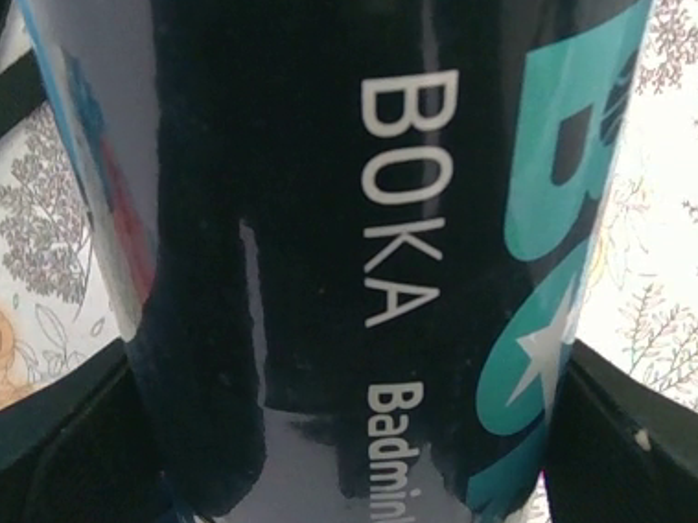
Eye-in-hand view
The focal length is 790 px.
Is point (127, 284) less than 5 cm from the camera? no
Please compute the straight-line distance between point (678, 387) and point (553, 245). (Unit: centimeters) 24.7 cm
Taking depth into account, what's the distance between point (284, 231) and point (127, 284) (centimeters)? 2.6 cm
